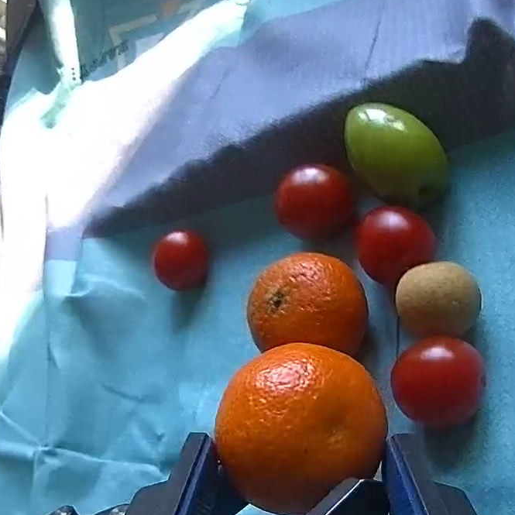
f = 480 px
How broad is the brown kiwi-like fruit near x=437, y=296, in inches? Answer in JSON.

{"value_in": 1.1}

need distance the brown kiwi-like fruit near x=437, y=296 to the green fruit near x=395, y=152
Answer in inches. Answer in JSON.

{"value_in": 2.2}

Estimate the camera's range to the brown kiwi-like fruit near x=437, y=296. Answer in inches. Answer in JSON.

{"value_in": 5.5}

